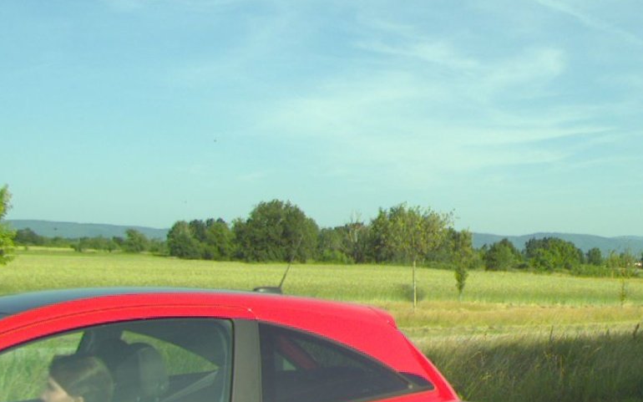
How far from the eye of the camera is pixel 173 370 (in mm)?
2893

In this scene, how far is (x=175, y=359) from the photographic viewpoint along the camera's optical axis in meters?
2.87

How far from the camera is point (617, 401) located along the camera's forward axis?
1096cm

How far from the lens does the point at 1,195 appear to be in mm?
26491

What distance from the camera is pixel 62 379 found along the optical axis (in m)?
2.80

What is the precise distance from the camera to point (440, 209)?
31.8 metres

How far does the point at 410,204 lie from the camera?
31.9m

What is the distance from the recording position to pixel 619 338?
18306 millimetres

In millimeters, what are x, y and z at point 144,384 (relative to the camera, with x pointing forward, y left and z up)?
(3960, 831, -843)

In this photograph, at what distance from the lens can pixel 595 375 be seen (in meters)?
12.8
